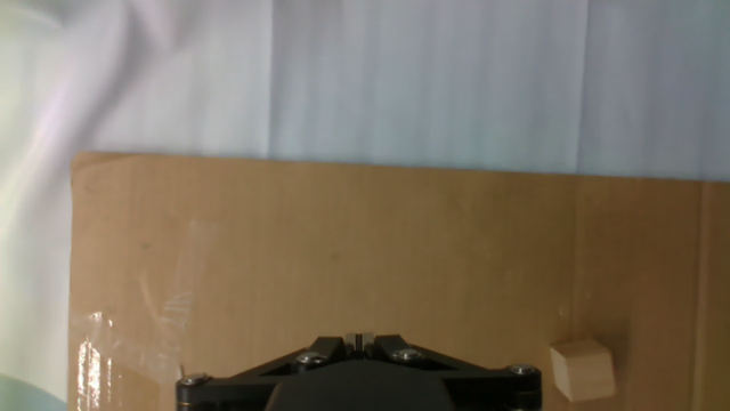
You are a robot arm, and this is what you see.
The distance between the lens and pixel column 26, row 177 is 35 cm.
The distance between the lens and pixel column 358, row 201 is 35 cm.
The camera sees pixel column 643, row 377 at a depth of 36 cm.
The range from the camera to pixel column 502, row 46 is 36 cm.
